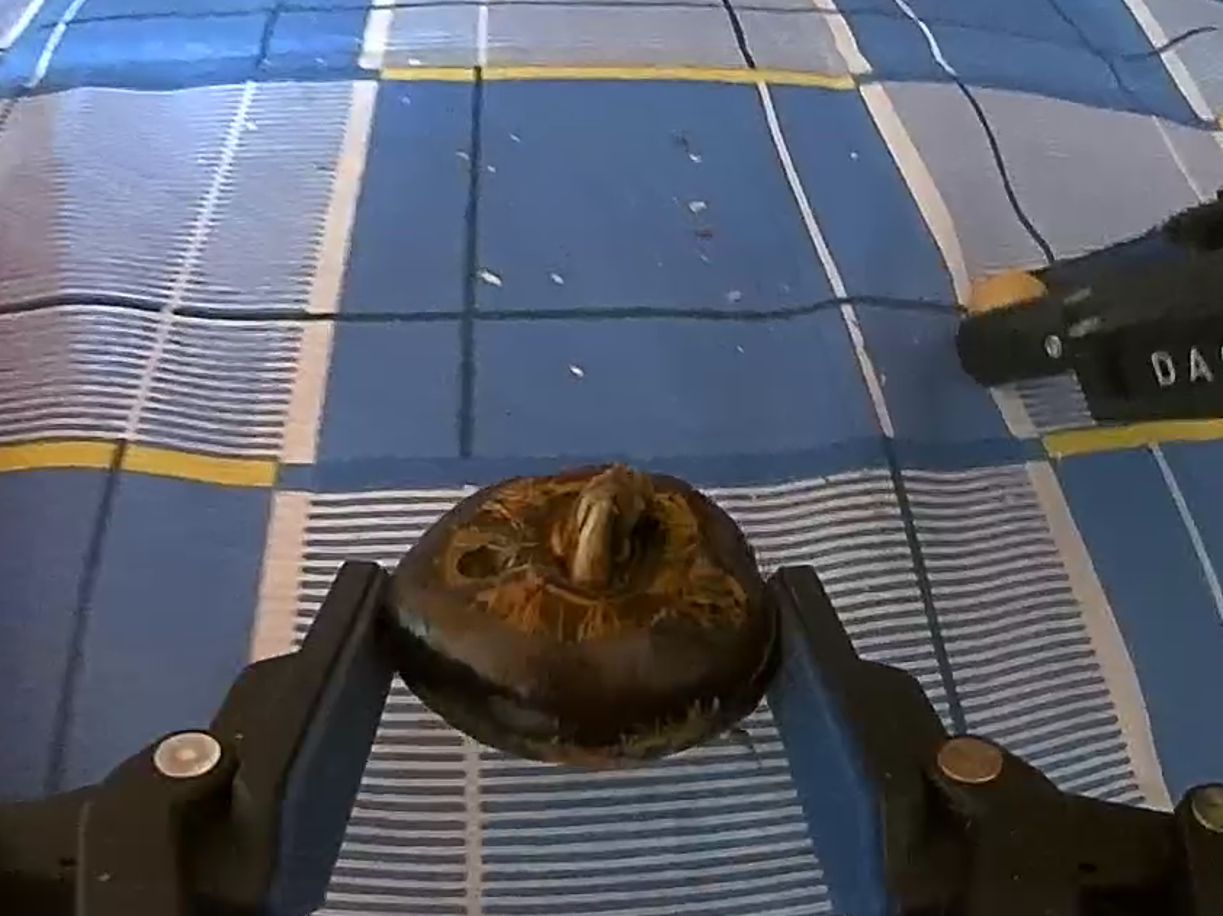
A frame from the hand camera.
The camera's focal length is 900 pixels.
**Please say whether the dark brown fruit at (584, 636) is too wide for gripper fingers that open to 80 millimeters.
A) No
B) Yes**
A

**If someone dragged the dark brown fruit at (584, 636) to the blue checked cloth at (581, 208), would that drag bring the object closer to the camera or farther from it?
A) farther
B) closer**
A

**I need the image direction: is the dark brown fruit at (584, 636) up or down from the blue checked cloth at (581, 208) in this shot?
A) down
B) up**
A

